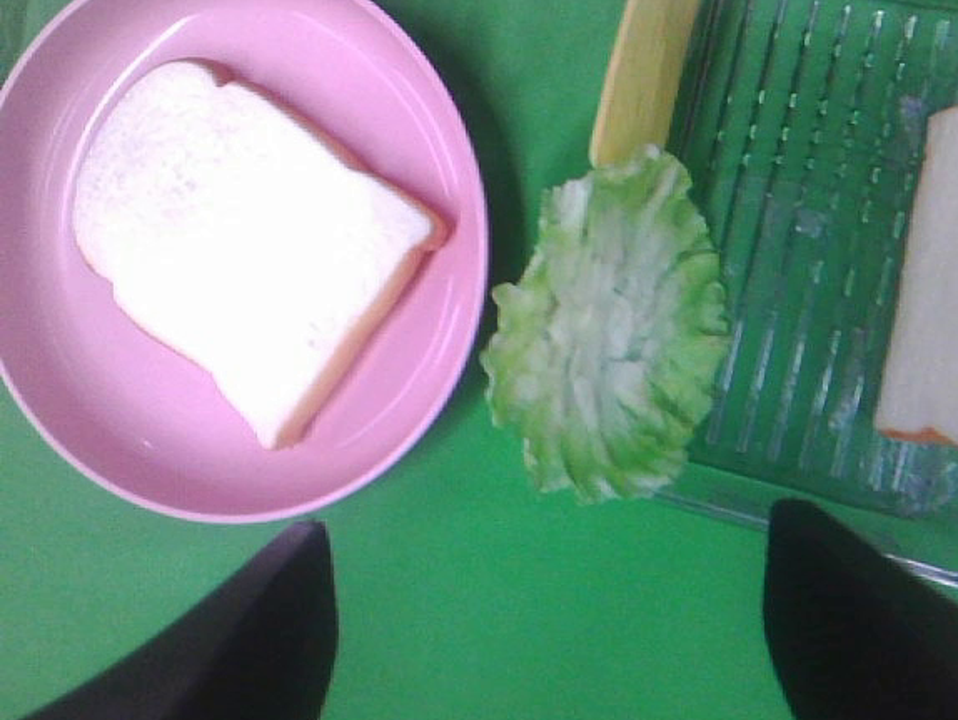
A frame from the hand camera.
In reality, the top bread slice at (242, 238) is 135 mm wide.
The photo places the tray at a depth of 300 mm.
